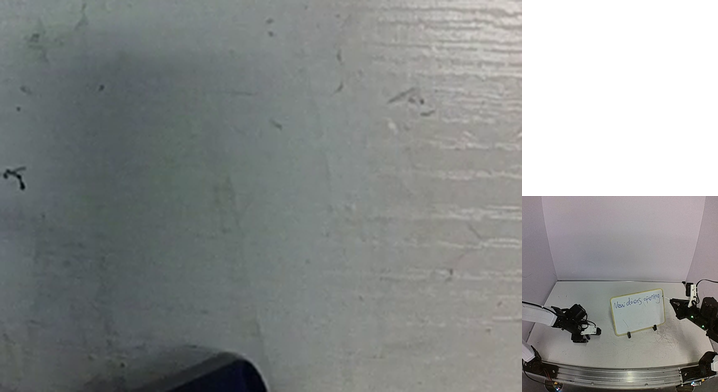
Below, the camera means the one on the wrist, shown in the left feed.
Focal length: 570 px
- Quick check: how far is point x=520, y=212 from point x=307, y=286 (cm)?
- 3.9 centimeters
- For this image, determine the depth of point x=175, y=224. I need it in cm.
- 9.6 centimeters
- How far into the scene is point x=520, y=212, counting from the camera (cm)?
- 9.0 centimeters
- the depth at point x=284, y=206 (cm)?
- 9.4 centimeters
